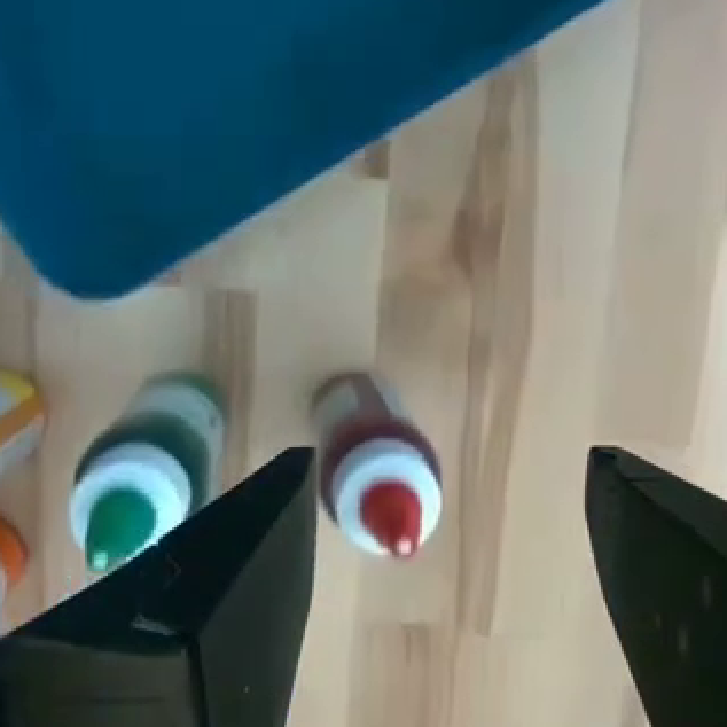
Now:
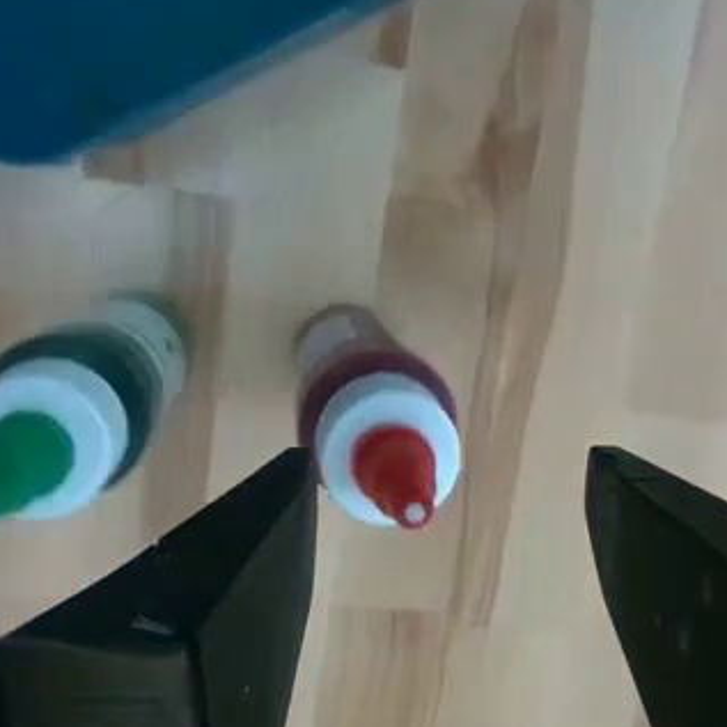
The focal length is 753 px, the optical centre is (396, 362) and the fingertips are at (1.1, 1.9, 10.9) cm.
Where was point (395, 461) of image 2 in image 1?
[390, 509]
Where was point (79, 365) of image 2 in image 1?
[151, 447]
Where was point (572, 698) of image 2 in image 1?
[567, 698]
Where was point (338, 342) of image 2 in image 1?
[344, 412]
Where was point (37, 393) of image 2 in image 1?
[126, 474]
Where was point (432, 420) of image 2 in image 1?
[417, 476]
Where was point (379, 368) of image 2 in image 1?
[375, 435]
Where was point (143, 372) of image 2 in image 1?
[196, 445]
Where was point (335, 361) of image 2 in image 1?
[343, 428]
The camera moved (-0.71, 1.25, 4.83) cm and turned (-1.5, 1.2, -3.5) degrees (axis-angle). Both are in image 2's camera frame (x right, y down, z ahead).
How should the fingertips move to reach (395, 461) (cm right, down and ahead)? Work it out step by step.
Same point in image 1: (390, 509)
Lens distortion: small
Corrected for the turn = (390, 509) rotated by (1.5, -1.2, 3.5) degrees = (366, 488)
Shift in x = 366 - 395 = -29 px
Pixels from centre = 366 - 396 = -30 px
Depth = (focal length * move right - pixels from centre * move ahead) / shift = (753 * (-0.71) - (-30) * 4.83) / (-29) = (-534.63 - (-144.9)) / (-29) = -389.73 / (-29) = 13.4 cm
Right of the camera = (x - centre x) * depth / focal length = (395 - 396) * 13.4 / 753 = 0.0 cm
Down from the camera = (y - centre y) * depth / focal length = (461 - 362) * 13.4 / 753 = 1.8 cm
Offset = (right, down, depth) - fingertips = (0.0, 1.8, 13.4) - (1.1, 1.9, 10.9) = (-1.1, -0.1, 2.5) cm
Between the fingers? no
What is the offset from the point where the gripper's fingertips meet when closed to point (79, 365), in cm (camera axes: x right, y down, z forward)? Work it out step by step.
Same point in image 1: (151, 447)
Lens distortion: small
Corrected for the turn = (151, 447) rotated by (1.5, -1.2, 3.5) degrees = (130, 412)
Shift in x = 130 - 79 = 51 px
Pixels from centre = 130 - 396 = -266 px
Depth = (focal length * move right - pixels from centre * move ahead) / shift = (753 * (-0.71) - (-266) * 4.83) / 51 = (-534.63 - (-1284.78)) / 51 = 750.15 / 51 = 14.7 cm
Right of the camera = (x - centre x) * depth / focal length = (79 - 396) * 14.7 / 753 = -6.2 cm
Down from the camera = (y - centre y) * depth / focal length = (365 - 362) * 14.7 / 753 = 0.1 cm
Offset = (right, down, depth) - fingertips = (-6.2, 0.1, 14.7) - (1.1, 1.9, 10.9) = (-7.3, -1.8, 3.8) cm
Between the fingers? no
